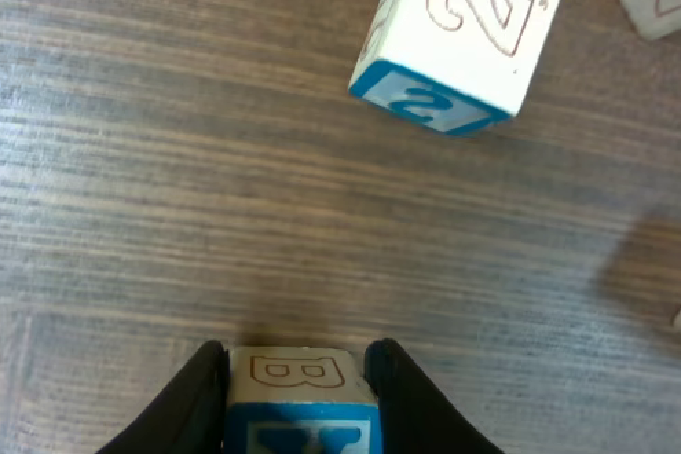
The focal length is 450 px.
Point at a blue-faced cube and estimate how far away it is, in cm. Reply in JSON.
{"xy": [303, 403], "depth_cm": 7.9}
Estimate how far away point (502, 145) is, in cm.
11.6
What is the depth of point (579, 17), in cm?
11.8
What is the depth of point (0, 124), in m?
0.10
